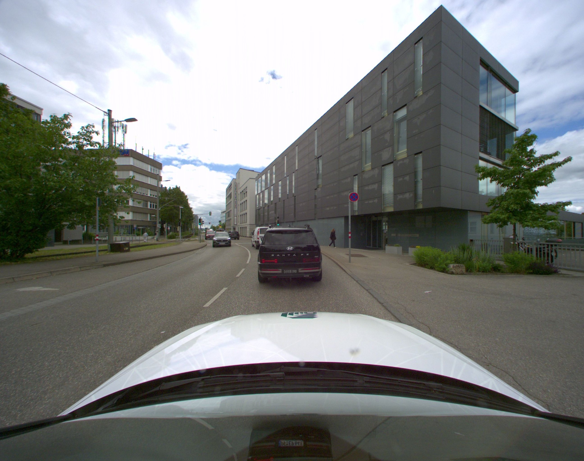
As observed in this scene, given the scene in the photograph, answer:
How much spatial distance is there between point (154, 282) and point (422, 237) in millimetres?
16156

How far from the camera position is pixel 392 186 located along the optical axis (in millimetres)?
14333

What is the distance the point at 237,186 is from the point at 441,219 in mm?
64220

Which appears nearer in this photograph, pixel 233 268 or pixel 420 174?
pixel 233 268

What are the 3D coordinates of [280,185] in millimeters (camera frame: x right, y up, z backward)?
(-2378, 6721, -34256)

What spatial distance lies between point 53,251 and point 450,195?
1094 inches

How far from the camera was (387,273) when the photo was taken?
7303 mm

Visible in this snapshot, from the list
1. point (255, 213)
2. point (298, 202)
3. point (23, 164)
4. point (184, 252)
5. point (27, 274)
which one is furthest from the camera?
point (255, 213)

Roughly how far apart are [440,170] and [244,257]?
1164 cm

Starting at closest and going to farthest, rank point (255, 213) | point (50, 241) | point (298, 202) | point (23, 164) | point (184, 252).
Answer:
point (23, 164) → point (50, 241) → point (184, 252) → point (298, 202) → point (255, 213)

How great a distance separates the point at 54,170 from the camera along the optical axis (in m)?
9.61

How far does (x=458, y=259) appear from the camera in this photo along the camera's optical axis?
31.1 ft

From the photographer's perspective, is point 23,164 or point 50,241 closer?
point 23,164

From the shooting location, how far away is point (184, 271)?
29.7 ft

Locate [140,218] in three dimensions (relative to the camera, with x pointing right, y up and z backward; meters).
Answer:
(-40.18, 2.88, -56.31)

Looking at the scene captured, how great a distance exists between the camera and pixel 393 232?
57.9 feet

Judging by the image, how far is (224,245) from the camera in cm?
2400

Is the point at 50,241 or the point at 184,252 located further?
the point at 184,252

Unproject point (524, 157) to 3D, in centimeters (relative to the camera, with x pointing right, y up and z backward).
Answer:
(923, 287, -884)

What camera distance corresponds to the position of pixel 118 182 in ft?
36.8

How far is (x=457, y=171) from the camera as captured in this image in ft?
40.0

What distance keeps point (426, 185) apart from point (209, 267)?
1202cm

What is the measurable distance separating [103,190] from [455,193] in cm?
1802
